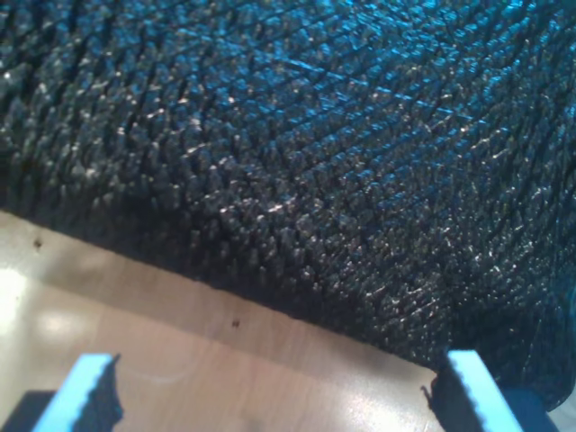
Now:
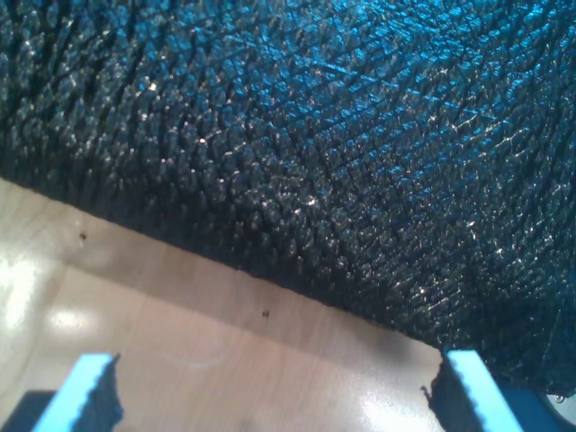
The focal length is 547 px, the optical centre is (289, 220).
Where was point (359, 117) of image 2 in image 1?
[325, 117]
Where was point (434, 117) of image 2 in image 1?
[406, 117]
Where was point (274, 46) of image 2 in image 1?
[232, 40]
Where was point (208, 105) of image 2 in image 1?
[159, 104]
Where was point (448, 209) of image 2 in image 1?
[421, 215]
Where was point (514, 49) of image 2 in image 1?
[492, 44]
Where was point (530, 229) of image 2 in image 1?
[508, 235]
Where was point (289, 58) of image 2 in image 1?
[249, 53]
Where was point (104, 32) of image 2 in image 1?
[43, 26]
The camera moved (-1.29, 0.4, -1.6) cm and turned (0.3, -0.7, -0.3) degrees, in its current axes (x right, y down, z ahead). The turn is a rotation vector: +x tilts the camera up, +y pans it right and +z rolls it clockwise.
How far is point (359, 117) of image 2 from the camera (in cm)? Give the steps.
Same point in image 1: (325, 117)
Lens distortion: small
With the camera's turn undone = (325, 117) rotated by (-0.3, 0.7, 0.3) degrees = (332, 120)
Disparity in x = 332 − 359 = -27 px
Pixels from centre = 332 − 289 = 43 px
Depth = (focal length × move right − pixels from centre × move ahead) ÷ disparity = (547 × (-1.29) − 43 × (-1.6)) ÷ (-27) = (-705.63 − (-68.8)) ÷ (-27) = -636.83 ÷ (-27) = 23.6 cm
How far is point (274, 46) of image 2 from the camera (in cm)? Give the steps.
Same point in image 1: (232, 40)
Lens distortion: small
With the camera's turn undone = (232, 40) rotated by (-0.3, 0.7, 0.3) degrees = (240, 43)
Disparity in x = 240 − 274 = -34 px
Pixels from centre = 240 − 289 = -49 px
Depth = (focal length × move right − pixels from centre × move ahead) ÷ disparity = (547 × (-1.29) − (-49) × (-1.6)) ÷ (-34) = (-705.63 − 78.4) ÷ (-34) = -784.03 ÷ (-34) = 23.1 cm
